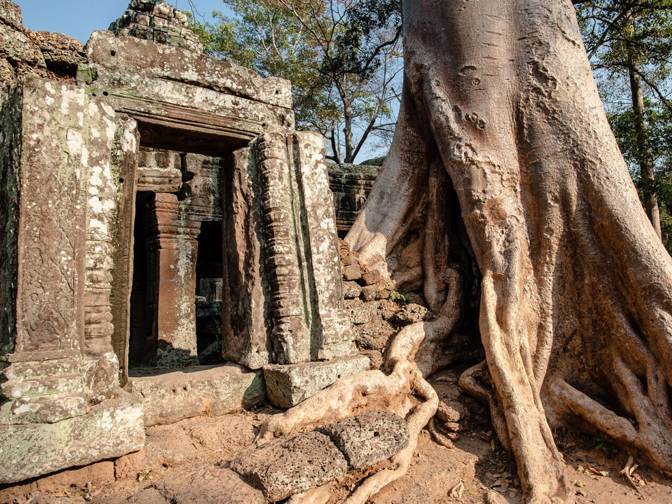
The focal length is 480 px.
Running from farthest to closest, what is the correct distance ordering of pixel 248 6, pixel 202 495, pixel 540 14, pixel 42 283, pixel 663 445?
pixel 248 6
pixel 540 14
pixel 663 445
pixel 42 283
pixel 202 495

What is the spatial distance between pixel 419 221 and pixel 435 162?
0.56m

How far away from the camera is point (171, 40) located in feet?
24.3

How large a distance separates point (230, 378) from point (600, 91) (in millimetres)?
14813

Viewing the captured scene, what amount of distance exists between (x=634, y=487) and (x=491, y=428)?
0.87 meters

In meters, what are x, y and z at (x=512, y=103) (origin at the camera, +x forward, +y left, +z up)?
(3.96, -1.44, 1.22)

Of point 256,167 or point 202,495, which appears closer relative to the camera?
point 202,495

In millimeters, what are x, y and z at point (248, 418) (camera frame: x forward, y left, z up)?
(3038, 550, -1046)

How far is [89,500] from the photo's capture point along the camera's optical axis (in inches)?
85.8

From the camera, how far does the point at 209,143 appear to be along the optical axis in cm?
356

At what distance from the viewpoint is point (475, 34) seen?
4.09 meters

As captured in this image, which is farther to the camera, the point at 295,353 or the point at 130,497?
the point at 295,353

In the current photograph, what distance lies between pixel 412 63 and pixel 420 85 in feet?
0.78

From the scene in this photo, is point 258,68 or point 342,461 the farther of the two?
point 258,68

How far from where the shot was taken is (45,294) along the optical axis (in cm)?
238

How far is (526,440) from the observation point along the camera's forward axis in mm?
2939

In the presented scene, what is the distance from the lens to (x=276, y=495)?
2.09 metres

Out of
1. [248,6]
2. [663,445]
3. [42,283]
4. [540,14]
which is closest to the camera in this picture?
[42,283]

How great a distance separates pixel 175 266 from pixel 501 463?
193 inches

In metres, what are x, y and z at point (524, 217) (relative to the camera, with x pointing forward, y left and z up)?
(3.81, -1.49, 0.28)

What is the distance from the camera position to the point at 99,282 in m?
2.64

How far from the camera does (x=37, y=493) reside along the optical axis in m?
2.12

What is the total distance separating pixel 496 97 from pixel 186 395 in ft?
10.7
